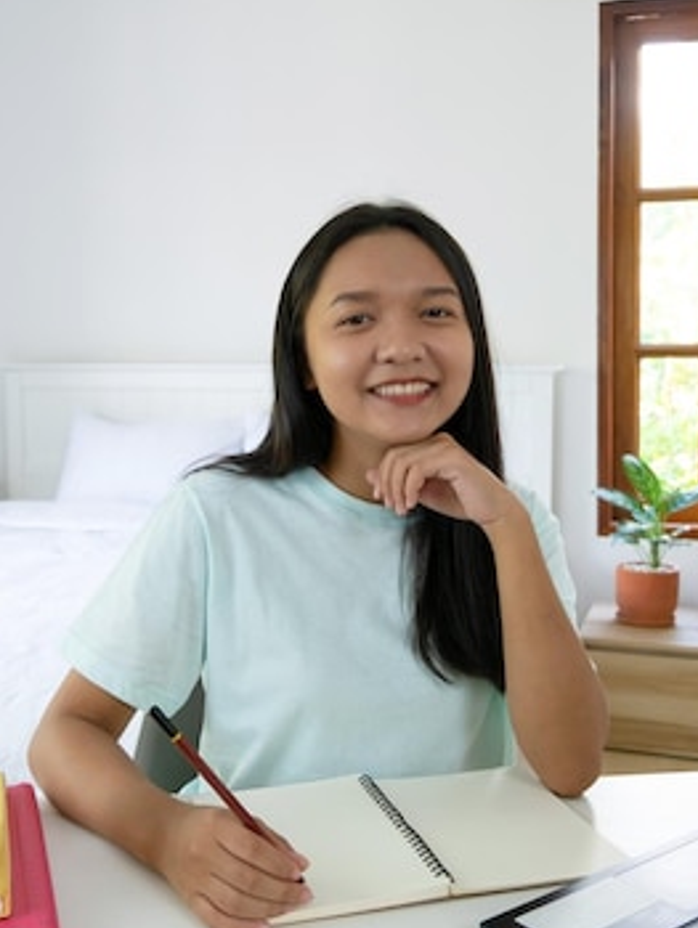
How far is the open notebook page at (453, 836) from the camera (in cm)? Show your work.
Opposite edges: (239, 795), (619, 858)
Real size ≈ 30.1 cm
Apparent size = √((619 - 239)² + (858 - 795)²) = 385 px
Focal length ≈ 1120 px
Depth = focal length · real size / apparent size = 1120 · 30.1 / 385 = 87.6 cm
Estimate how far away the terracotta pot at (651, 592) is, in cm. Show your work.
Opposite edges: (642, 564), (642, 628)
Real size ≈ 17.5 cm
Apparent size = 628 - 564 = 64 px
Depth = focal length · real size / apparent size = 1120 · 17.5 / 64 = 306.2 cm
